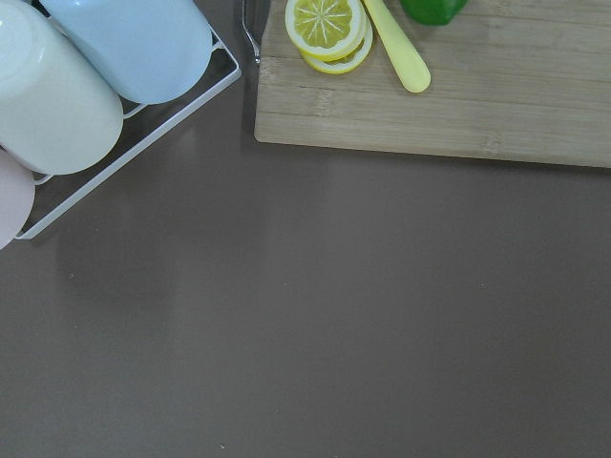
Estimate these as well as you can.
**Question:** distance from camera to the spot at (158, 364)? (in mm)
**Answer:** 360 millimetres

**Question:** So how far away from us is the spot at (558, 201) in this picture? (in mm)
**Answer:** 358 millimetres

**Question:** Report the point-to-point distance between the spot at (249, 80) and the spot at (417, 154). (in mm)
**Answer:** 150 millimetres

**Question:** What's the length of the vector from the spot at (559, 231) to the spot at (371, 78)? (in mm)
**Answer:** 195 millimetres

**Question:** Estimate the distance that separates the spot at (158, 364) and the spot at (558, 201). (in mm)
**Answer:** 349 millimetres

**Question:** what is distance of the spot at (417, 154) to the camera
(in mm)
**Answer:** 360 millimetres

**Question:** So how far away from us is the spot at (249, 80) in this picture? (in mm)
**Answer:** 364 millimetres

